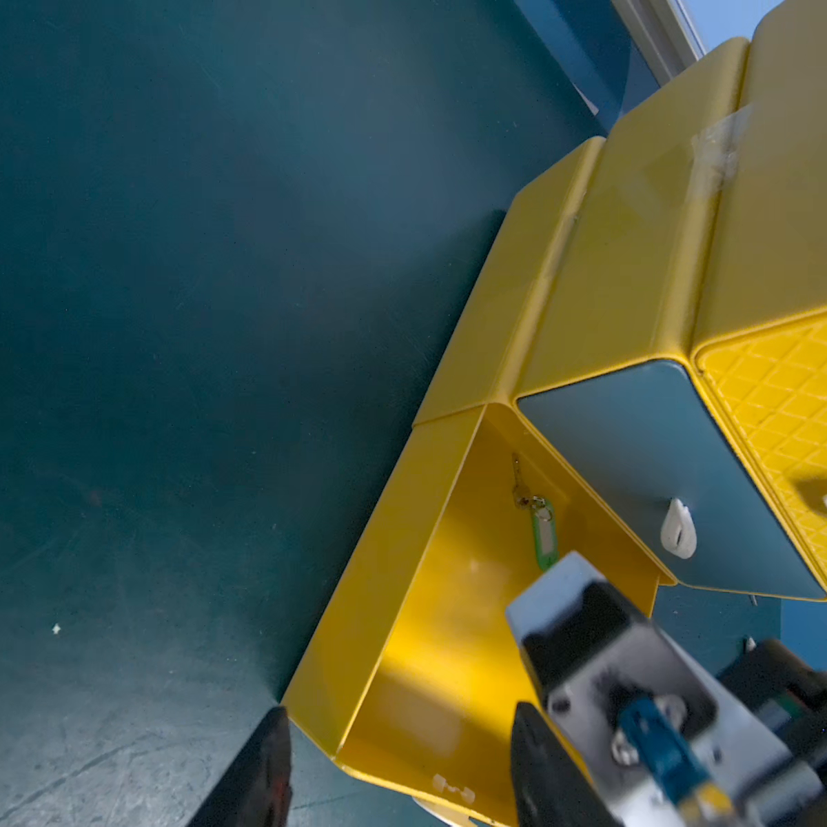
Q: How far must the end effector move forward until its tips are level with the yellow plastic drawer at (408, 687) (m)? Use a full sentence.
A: The approach-axis offset between the TCP and the yellow plastic drawer at (408, 687) is 0.100 m.
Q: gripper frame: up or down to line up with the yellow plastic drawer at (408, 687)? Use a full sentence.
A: To aim directly at the yellow plastic drawer at (408, 687), the end effector must shift, in its own frame, down.
